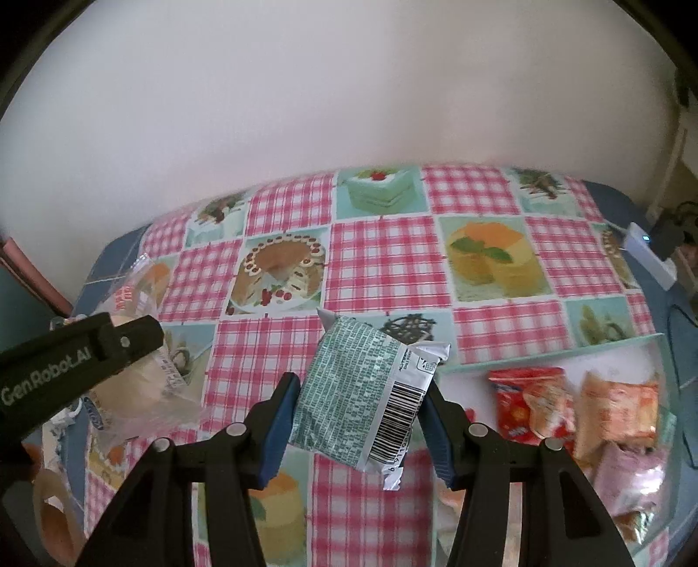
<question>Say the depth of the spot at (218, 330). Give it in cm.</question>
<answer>Approx. 27.1 cm</answer>
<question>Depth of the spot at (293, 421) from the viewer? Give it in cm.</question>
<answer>Approx. 10.4 cm</answer>
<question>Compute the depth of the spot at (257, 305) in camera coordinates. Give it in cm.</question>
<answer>Approx. 27.8 cm</answer>
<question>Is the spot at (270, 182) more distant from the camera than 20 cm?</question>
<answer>Yes</answer>
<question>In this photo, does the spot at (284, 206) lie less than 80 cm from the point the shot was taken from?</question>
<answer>Yes</answer>
